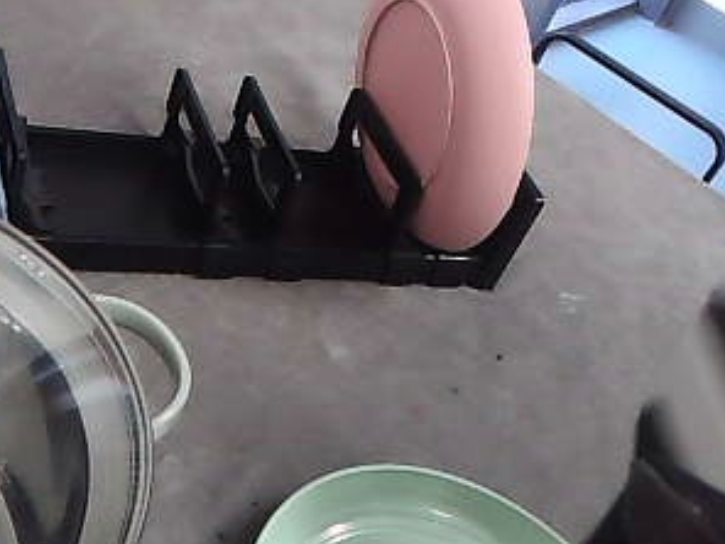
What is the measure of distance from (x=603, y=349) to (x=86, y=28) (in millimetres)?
448

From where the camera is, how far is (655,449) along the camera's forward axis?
447 millimetres

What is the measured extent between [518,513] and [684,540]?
49.1 centimetres

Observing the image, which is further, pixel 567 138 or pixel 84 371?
pixel 567 138

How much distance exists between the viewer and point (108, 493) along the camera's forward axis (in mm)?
361

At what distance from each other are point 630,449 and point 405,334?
0.484ft

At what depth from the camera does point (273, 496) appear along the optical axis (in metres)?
0.560

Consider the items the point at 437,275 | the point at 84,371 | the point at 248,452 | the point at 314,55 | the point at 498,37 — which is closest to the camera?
the point at 84,371

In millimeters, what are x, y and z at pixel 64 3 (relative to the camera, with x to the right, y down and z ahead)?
(-235, -213, 855)

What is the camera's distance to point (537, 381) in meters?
0.709

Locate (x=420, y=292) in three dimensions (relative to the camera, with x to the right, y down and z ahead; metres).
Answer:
(0.037, 0.013, 0.732)

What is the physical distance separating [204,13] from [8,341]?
1.850 feet

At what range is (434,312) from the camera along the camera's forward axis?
0.724 m

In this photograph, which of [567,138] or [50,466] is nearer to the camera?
[50,466]

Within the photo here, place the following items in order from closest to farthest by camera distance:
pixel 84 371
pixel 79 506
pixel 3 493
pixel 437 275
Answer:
pixel 79 506
pixel 84 371
pixel 3 493
pixel 437 275

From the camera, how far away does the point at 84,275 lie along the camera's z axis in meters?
0.626

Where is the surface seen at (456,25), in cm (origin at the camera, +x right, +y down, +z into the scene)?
(5.3, -13.9, 63.2)

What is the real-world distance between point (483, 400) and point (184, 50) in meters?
0.380

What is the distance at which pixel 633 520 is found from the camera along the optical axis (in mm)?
120

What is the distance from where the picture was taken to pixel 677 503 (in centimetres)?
11.5

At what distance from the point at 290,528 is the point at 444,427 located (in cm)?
14.5

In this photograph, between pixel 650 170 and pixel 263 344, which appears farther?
pixel 650 170

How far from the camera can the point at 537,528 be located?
0.590 metres
